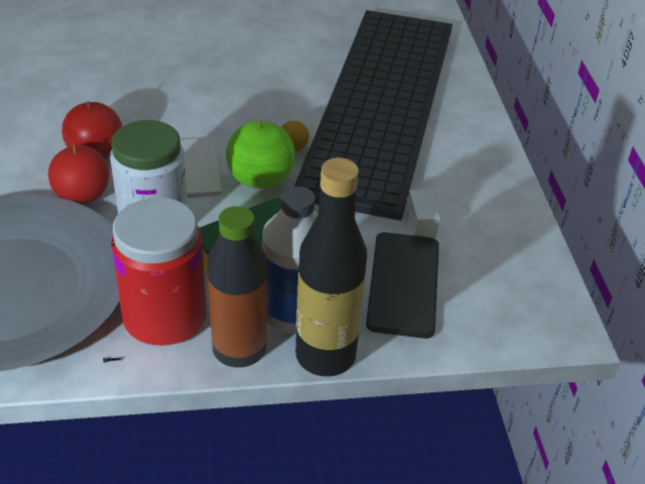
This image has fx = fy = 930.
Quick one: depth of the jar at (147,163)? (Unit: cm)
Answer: Looks like 93.2cm.
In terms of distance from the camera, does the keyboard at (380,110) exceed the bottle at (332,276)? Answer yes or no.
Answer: yes
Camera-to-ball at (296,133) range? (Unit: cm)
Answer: Somewhere near 111.5cm.
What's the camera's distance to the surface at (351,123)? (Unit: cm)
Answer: 116.0cm, roughly.
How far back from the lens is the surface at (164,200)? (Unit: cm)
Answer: Maybe 87.1cm.
